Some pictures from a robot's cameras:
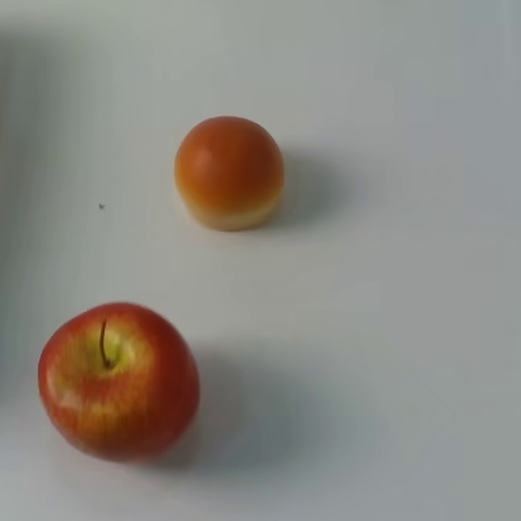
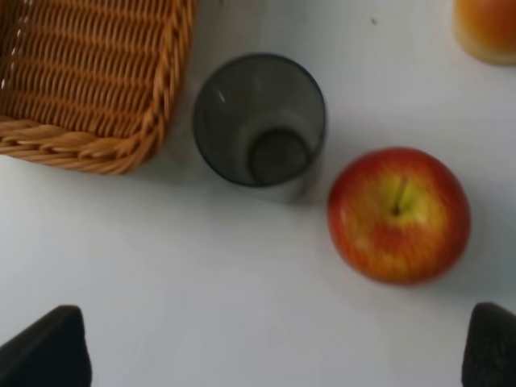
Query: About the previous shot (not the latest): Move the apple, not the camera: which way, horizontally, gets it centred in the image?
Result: Right
